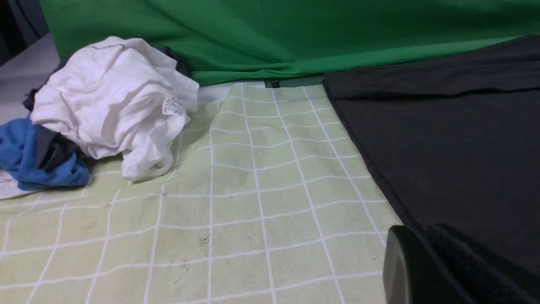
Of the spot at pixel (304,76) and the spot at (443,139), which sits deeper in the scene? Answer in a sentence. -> Ranking the spot at pixel (304,76) and the spot at (443,139) by depth, the farther comes out as the spot at pixel (304,76).
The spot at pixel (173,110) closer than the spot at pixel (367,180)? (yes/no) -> No
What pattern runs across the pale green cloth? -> It has a grid of thin white lines.
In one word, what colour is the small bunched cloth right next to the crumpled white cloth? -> Blue
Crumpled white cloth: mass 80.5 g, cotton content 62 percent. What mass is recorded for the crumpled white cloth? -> 80.5 g
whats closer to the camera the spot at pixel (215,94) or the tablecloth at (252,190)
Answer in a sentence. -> Between the tablecloth at (252,190) and the spot at pixel (215,94), the nearer to the camera turns out to be the tablecloth at (252,190).
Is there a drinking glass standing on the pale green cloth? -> No, there isn't one.
